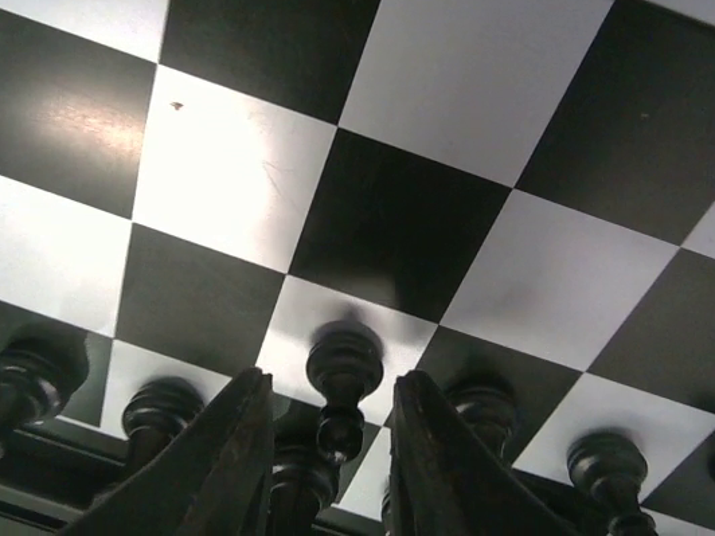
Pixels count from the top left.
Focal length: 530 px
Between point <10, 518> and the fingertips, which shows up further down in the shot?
point <10, 518>

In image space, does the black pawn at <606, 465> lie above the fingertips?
no

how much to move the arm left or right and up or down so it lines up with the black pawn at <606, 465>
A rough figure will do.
right 56 millimeters; down 22 millimeters

